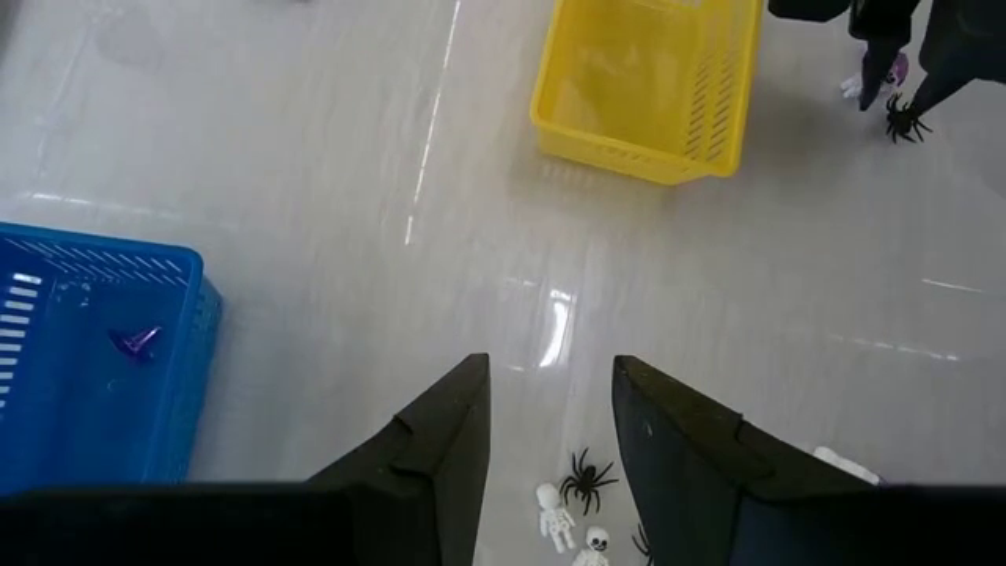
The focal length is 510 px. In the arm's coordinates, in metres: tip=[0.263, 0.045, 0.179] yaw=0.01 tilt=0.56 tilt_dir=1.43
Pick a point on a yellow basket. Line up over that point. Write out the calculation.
Yellow basket: pixel (645, 85)
Going straight down, the gripper lands at: (496, 387)
Gap right in the image ~ 0.094 m
Gap up in the image ~ 0.191 m
Image right, in the arm's axes = (cos(yaw), sin(yaw)) = (cos(0.01), sin(0.01)) = (1.000, 0.010)
Image up, in the arm's axes = (-sin(yaw), cos(yaw)) = (-0.010, 1.000)
Move = gap right * image right + gap up * image up = 0.094 * (1.000, 0.010) + 0.191 * (-0.010, 1.000) = (0.092, 0.192) m
Target = tip + move = (0.263, 0.045) + (0.092, 0.192) = (0.355, 0.237) m
Distance to move = sqrt(0.092**2 + 0.192**2) = 0.213 m
Lined up before the move (within 0.02 m)? 0.213 >= 0.02, so no
